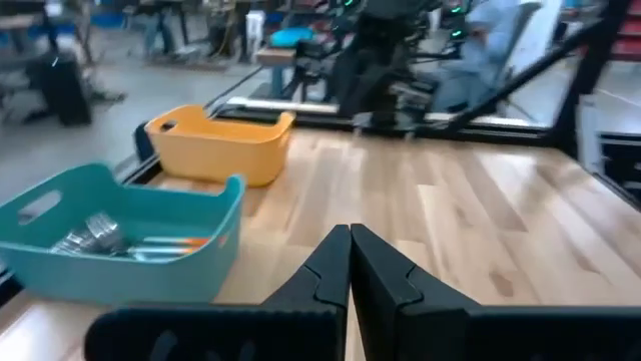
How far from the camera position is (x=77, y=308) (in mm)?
286

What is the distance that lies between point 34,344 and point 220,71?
5.262 m

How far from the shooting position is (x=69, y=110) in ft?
9.723

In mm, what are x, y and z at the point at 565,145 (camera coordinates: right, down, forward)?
(487, -76, 644)

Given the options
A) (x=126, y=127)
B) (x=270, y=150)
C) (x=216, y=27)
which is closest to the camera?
(x=270, y=150)

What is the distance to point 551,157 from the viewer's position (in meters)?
0.615

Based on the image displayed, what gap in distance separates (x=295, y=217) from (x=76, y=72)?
11.273 ft

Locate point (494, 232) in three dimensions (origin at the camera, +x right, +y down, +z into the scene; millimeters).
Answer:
(218, 61, 409)

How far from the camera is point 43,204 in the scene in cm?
32.2

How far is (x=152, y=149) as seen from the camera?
56.7cm

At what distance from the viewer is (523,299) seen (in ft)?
1.035

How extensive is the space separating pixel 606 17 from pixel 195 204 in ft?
2.298

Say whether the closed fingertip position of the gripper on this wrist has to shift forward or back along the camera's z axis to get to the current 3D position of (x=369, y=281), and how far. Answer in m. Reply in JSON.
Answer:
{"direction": "back", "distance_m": 0.033}

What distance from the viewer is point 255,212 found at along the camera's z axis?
42.8cm

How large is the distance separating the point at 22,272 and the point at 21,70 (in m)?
4.088

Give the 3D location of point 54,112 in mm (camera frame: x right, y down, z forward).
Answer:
(-2447, -646, 2929)

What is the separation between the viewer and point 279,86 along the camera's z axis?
5.770ft

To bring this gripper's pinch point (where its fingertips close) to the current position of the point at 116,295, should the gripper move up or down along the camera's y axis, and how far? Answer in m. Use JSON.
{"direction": "down", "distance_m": 0.074}

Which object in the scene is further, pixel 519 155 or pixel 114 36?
pixel 114 36

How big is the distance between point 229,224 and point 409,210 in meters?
0.252

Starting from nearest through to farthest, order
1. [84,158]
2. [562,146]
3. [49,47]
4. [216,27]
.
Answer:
[562,146]
[84,158]
[49,47]
[216,27]

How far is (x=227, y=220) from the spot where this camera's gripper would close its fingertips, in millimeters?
199

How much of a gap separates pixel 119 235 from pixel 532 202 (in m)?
0.551

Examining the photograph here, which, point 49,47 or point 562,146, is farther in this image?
point 49,47

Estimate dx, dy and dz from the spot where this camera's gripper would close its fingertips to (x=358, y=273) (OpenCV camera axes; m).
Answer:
(-0.001, 0.004, -0.025)

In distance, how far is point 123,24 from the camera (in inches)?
193.60

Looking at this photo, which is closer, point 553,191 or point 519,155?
point 553,191
